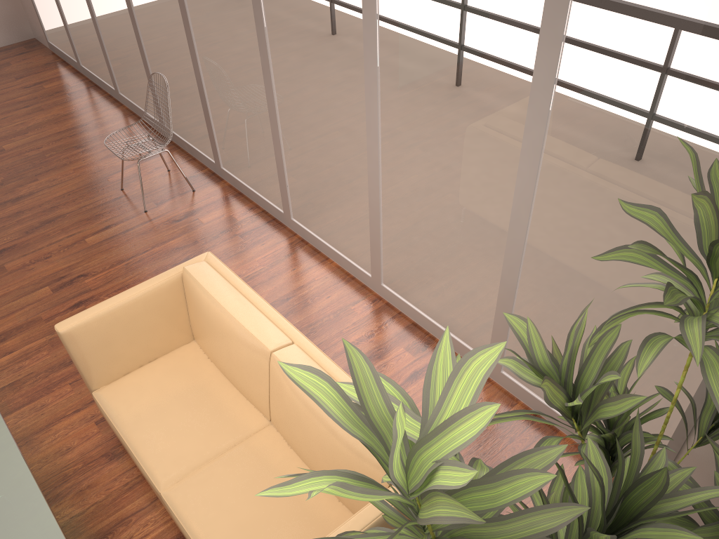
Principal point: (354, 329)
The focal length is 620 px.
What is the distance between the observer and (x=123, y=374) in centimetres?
323

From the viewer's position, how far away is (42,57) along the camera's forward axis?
24.6 ft

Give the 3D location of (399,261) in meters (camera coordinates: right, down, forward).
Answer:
(0.27, -0.42, 3.78)

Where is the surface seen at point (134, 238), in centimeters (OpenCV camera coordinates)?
(-170, -70, 477)

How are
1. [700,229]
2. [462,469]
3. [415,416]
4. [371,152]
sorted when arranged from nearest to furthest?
[462,469] → [415,416] → [700,229] → [371,152]

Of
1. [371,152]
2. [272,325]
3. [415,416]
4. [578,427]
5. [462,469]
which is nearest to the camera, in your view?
[462,469]

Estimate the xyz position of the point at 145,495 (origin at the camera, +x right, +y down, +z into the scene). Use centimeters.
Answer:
(-107, 85, 318)

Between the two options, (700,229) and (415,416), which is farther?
(700,229)

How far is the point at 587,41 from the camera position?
2157 millimetres

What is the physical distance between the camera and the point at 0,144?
5954 millimetres

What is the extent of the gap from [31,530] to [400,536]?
181cm

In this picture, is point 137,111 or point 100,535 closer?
point 100,535

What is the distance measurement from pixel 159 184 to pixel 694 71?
436 cm

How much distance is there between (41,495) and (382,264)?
2304mm

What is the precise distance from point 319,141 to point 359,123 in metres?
0.48

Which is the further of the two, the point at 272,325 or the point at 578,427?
the point at 272,325

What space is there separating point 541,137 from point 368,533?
1778 millimetres

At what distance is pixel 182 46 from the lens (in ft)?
15.4

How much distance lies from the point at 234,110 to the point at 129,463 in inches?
104

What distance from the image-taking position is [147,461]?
9.27ft

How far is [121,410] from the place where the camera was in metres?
3.04

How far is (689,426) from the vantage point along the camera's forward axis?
262 cm

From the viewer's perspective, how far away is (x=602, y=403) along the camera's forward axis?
1834mm
